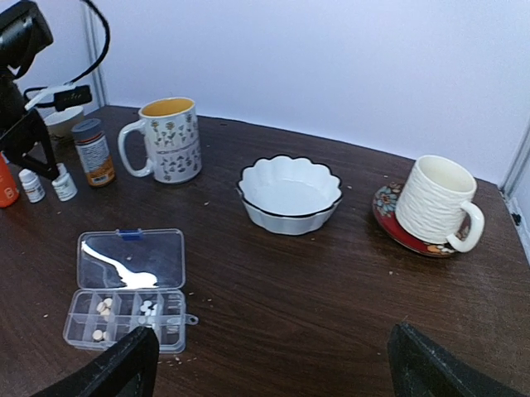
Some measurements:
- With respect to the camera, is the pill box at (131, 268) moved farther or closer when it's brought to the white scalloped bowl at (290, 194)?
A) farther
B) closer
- A
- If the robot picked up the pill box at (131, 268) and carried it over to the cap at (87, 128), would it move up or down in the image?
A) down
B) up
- B
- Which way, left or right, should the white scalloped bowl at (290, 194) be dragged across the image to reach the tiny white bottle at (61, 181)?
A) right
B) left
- B
